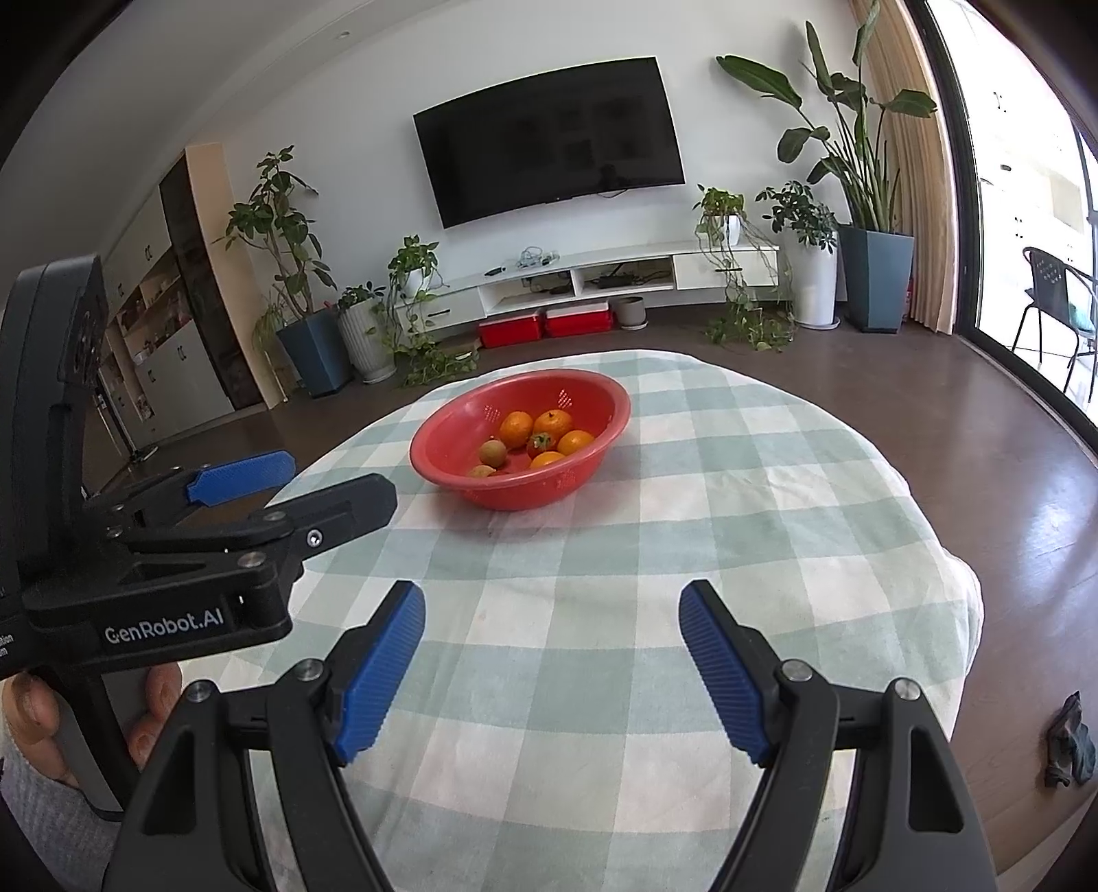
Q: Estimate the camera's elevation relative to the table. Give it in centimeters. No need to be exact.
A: 22
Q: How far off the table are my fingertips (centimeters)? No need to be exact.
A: 11
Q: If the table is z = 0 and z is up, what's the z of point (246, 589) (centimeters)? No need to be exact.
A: 17
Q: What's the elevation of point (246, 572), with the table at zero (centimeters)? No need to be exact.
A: 17
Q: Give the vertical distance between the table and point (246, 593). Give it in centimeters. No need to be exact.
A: 17
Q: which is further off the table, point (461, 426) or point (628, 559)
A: point (461, 426)
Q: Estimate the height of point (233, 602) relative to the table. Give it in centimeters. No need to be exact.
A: 17
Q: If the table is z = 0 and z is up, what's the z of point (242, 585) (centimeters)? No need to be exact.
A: 17
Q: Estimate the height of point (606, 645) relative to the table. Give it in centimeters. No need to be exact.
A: 0
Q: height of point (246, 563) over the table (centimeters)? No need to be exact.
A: 17
